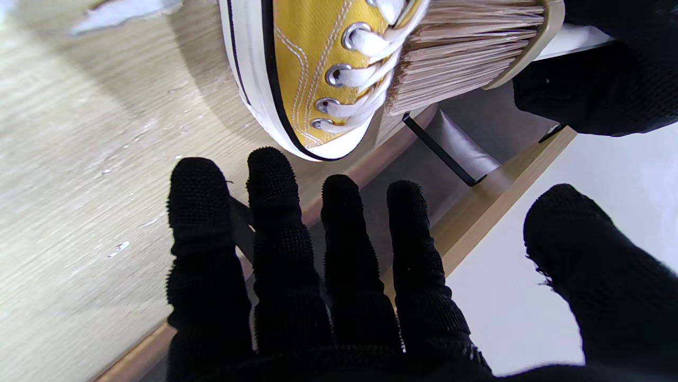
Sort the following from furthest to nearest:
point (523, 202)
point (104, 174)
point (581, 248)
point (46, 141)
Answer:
point (523, 202), point (104, 174), point (46, 141), point (581, 248)

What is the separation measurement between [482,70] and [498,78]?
18 mm

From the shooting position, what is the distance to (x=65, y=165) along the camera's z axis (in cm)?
11.9

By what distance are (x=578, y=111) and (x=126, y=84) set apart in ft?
0.769

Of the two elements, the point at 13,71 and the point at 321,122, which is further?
the point at 321,122

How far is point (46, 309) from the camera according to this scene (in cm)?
18.1

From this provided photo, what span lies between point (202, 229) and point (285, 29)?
2.85 inches

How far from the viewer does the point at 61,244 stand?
0.150 metres

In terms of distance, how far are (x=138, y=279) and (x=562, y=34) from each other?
0.349 metres

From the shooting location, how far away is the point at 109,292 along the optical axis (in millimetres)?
223

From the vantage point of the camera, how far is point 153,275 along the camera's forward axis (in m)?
0.256

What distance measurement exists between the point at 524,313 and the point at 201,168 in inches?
18.55

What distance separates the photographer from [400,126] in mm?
474

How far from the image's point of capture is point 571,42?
166 millimetres

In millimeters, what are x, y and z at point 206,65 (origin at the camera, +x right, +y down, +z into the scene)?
(-64, -56, 132)

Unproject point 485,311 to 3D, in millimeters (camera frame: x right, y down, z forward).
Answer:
(197, 173, 407)

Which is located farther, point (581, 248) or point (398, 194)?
point (398, 194)

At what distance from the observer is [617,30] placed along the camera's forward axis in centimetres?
14.6

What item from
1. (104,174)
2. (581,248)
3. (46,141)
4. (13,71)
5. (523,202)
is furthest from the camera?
(523,202)

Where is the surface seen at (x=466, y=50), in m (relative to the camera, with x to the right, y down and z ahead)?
(0.064, -0.073, 0.153)

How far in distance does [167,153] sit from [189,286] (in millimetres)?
106

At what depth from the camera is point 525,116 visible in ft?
1.715
